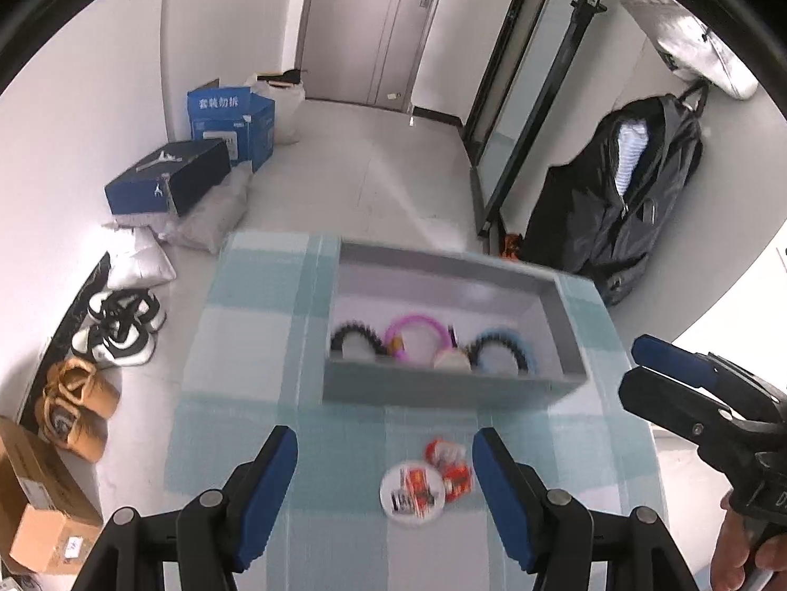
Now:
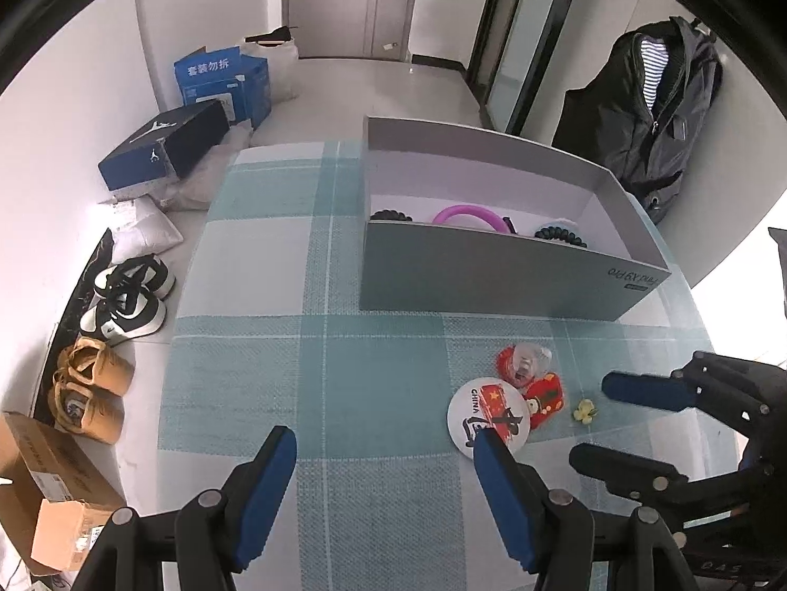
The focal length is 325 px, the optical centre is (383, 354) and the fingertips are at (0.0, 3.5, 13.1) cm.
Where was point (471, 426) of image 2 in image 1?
[397, 497]
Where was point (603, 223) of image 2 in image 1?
[541, 326]
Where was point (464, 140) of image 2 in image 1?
[422, 260]
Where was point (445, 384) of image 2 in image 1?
[381, 464]
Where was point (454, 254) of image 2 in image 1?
[393, 379]
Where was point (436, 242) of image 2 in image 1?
[378, 373]
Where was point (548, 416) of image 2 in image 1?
[458, 496]
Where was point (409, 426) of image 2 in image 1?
[352, 492]
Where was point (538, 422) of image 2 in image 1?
[451, 499]
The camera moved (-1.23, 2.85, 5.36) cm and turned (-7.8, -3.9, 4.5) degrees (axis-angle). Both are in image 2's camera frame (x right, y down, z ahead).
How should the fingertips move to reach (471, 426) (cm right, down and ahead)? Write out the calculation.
Same point in image 1: (397, 497)
Lens distortion: small
With the camera's turn undone = (397, 497) rotated by (7.8, 3.9, -4.5) degrees = (427, 445)
Shift in x = 427 - 471 = -44 px
Pixels from centre = 427 - 383 = 44 px
Depth = (focal length * move right - pixels from centre * move ahead) / shift = (325 * (-1.23) - 44 * 5.36) / (-44) = (-399.75 - 235.84) / (-44) = -635.59 / (-44) = 14.4 cm
Right of the camera ≈ 4.1 cm
Down from the camera ≈ 3.4 cm
Offset = (right, down, depth) - fingertips = (4.1, 3.4, 14.4) - (0.0, 3.5, 13.1) = (4.1, -0.1, 1.3) cm
Between the fingers? maybe
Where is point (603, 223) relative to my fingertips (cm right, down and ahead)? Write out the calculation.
Same point in image 1: (541, 326)
Lens distortion: too large to triangulate
Depth by eye ≈ 18.5 cm
Right of the camera ≈ 16.3 cm
Down from the camera ≈ -9.6 cm
Offset = (right, down, depth) - fingertips = (16.3, -9.6, 18.5) - (0.0, 3.5, 13.1) = (16.3, -13.1, 5.4) cm
Between the fingers? no
